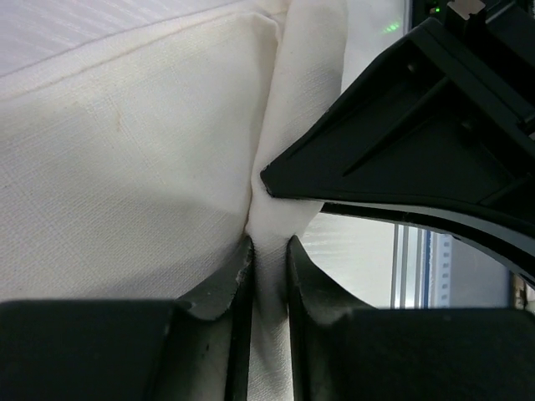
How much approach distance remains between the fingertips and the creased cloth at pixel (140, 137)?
1.3 cm
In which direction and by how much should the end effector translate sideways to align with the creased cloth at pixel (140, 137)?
4.6 cm to the left
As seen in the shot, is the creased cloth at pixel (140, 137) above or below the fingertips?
above
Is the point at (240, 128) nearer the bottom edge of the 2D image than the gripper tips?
no
